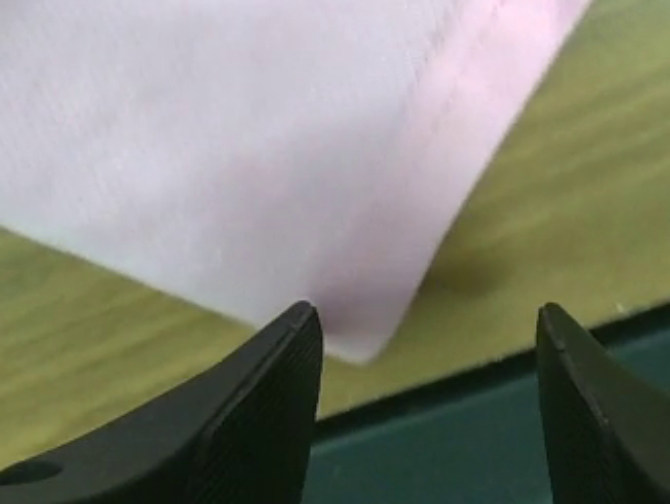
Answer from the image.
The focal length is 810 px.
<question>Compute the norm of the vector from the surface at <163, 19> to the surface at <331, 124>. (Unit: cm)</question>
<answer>About 3.2 centimeters</answer>
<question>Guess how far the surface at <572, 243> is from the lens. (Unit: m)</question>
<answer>About 0.156 meters</answer>
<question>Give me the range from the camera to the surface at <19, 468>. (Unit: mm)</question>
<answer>About 86 millimeters</answer>
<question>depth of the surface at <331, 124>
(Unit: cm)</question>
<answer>About 14.0 centimeters</answer>
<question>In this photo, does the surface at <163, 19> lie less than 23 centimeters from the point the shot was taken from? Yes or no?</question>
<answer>Yes</answer>
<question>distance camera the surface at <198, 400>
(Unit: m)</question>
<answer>About 0.104 meters</answer>
